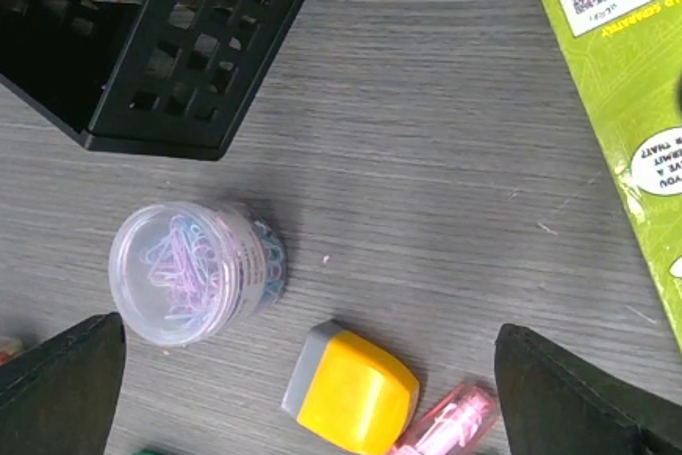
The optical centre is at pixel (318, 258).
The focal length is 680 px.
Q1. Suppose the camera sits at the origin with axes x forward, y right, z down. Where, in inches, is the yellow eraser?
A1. (11.0, 0.6, 2.1)

